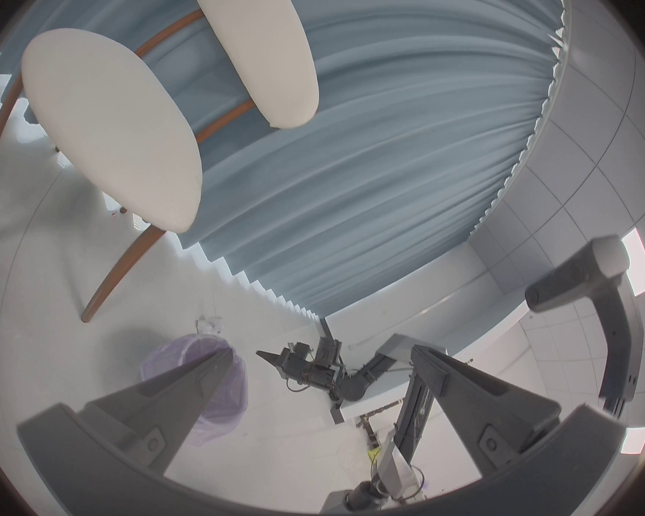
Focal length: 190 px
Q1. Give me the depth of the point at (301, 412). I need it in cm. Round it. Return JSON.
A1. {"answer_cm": 104}

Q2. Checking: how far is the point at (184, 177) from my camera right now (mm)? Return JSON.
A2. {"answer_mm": 264}

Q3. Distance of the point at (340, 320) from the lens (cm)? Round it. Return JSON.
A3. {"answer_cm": 289}

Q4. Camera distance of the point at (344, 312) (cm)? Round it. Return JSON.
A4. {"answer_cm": 291}

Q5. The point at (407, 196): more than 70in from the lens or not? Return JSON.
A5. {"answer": false}

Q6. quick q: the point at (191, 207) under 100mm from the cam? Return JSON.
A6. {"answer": false}

